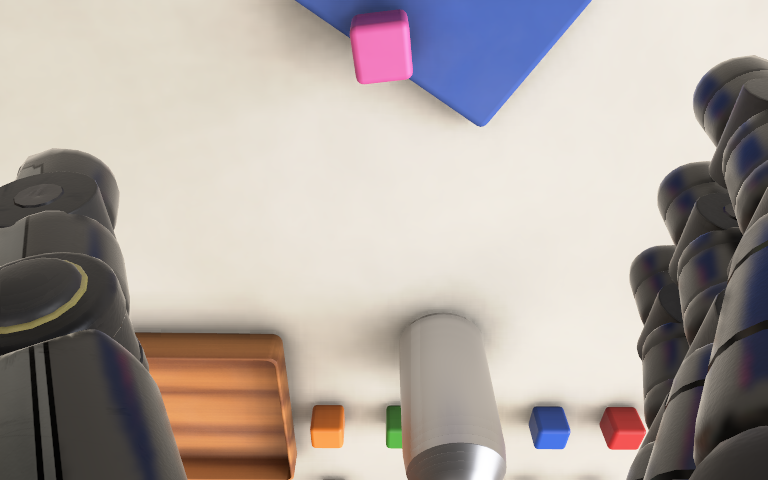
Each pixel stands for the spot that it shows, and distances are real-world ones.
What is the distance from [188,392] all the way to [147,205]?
0.201 m

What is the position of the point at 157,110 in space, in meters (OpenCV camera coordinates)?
(-0.143, -0.082, 0.336)

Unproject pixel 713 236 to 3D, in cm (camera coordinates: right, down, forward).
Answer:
(7.8, -0.1, 12.5)

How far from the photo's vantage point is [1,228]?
0.387ft

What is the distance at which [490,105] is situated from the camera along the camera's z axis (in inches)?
12.43

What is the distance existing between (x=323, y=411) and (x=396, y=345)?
0.341ft

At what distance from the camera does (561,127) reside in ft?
1.127

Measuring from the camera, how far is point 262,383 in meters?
0.483

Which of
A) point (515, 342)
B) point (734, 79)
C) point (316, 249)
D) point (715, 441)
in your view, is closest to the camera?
point (715, 441)

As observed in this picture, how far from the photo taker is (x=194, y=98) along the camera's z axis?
13.03 inches

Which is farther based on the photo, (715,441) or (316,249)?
(316,249)

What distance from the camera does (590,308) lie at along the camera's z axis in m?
0.436

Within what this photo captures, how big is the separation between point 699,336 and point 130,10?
0.321 m

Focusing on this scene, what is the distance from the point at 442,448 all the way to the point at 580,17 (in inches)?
10.80

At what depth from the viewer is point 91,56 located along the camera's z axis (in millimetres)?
316

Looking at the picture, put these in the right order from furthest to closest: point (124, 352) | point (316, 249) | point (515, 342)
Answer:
1. point (515, 342)
2. point (316, 249)
3. point (124, 352)

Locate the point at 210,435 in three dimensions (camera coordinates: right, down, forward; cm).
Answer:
(-17.3, 19.5, 52.9)

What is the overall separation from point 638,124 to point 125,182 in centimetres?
34.4

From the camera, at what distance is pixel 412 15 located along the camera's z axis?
286 millimetres

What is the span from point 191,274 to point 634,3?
0.351 meters

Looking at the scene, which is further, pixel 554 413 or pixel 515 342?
pixel 554 413

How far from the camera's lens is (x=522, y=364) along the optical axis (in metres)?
0.476
